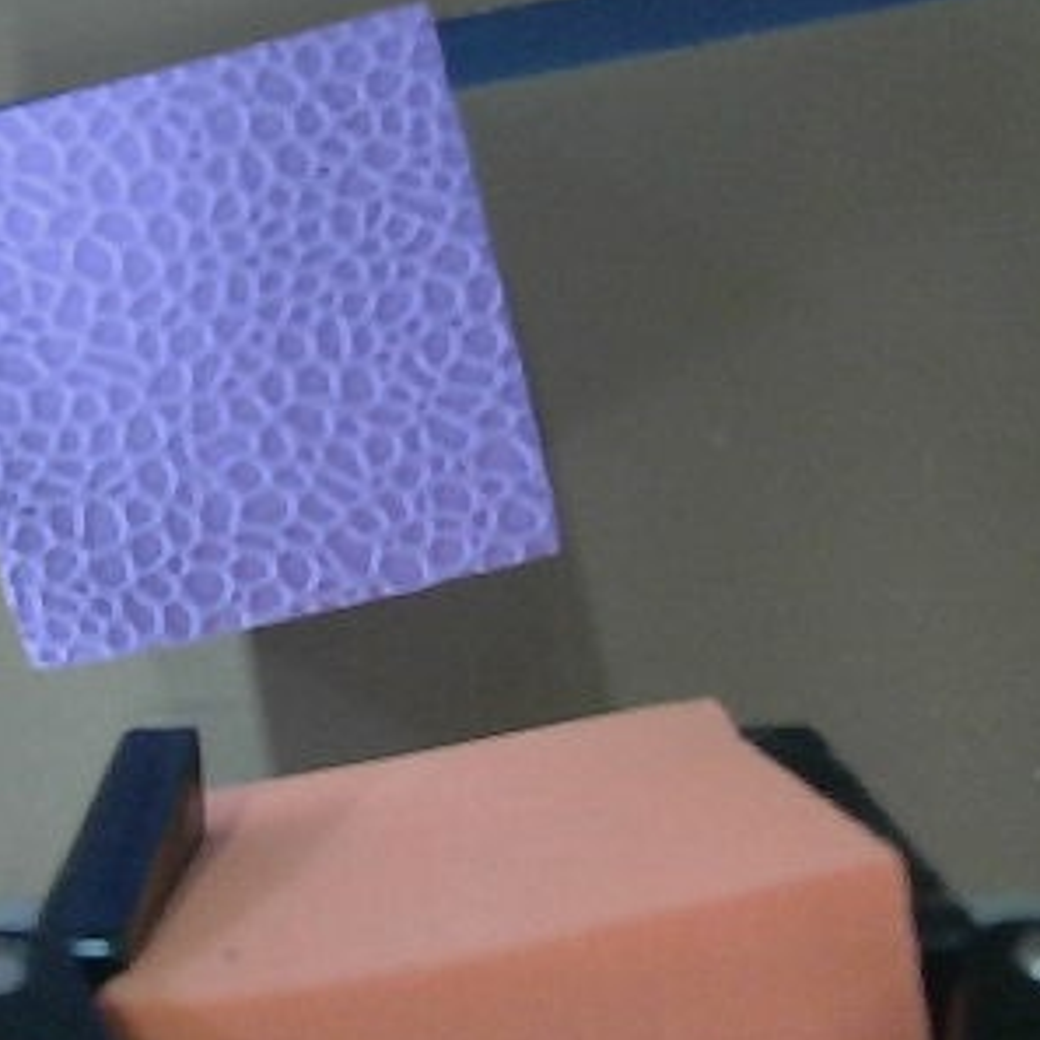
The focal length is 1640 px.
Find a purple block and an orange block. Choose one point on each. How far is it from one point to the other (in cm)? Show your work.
Purple block: at (215, 302), depth ≈ 16.8 cm
Orange block: at (565, 985), depth ≈ 10.4 cm
Difference across the image ≈ 5.5 cm
Depth difference = 16.8 - 10.4 = 6.4 cm
Distance = √(difference across the image² + depth difference²) = √(5.5² + 6.4²) = 8.4 cm
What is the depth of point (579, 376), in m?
0.233
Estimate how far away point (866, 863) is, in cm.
11.0
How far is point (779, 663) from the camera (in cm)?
23.7
